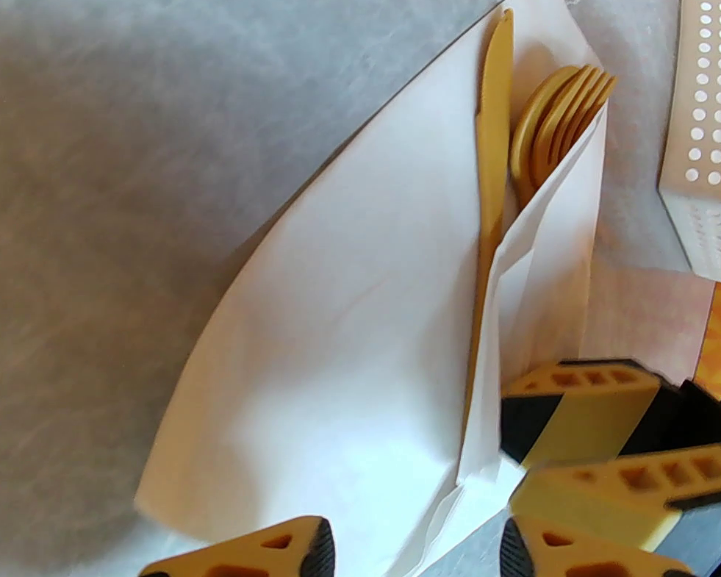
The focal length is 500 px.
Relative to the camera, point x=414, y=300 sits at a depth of 13.2 centimeters.
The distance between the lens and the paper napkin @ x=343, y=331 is 11.8 centimeters.
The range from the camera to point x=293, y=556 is 7.2 centimeters.
